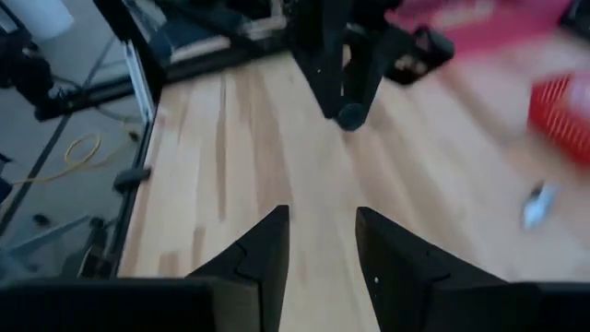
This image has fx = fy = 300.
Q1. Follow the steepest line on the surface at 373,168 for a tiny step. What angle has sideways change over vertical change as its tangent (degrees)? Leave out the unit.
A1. 90

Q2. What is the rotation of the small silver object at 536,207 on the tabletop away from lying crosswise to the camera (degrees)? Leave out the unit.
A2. 47

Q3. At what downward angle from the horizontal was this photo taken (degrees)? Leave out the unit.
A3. 48

